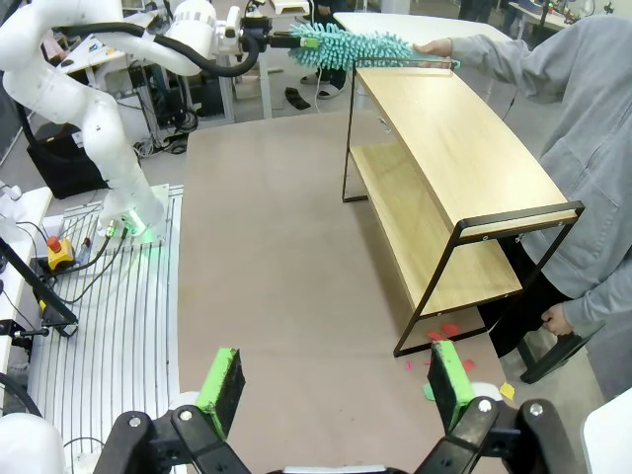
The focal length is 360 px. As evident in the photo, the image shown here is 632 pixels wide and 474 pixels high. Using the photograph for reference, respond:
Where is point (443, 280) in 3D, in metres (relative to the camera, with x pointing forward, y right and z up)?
(0.531, 0.202, -0.057)

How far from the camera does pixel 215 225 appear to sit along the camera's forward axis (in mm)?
809

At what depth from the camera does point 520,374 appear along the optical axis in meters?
1.354

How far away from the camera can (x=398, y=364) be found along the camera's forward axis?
611 millimetres

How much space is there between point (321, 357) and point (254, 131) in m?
0.710

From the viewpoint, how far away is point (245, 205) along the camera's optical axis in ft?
2.784

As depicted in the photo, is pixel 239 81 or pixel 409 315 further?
pixel 239 81

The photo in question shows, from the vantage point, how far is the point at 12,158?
8.362ft

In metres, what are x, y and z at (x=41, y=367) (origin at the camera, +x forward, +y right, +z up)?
(0.700, -0.717, -0.324)

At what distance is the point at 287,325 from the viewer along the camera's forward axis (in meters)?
0.660

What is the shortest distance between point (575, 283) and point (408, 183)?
0.451 m

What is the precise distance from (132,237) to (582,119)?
1.153m

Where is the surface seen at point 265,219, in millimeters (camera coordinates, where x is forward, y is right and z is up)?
(820, -114, 58)

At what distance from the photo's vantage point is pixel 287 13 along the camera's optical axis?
6.061 feet

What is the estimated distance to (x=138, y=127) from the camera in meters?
2.268

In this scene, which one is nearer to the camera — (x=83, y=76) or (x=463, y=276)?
(x=463, y=276)

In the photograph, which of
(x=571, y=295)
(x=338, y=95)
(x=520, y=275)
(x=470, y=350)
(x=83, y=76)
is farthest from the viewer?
(x=338, y=95)

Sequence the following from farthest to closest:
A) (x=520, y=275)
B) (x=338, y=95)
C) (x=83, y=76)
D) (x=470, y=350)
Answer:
(x=338, y=95) > (x=83, y=76) > (x=520, y=275) > (x=470, y=350)

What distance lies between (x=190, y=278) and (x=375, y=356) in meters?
0.410

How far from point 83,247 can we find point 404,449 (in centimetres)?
100.6

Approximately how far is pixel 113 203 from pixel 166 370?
0.496 metres

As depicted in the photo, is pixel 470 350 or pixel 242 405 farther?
pixel 470 350

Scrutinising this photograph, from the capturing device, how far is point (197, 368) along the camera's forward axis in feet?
1.981
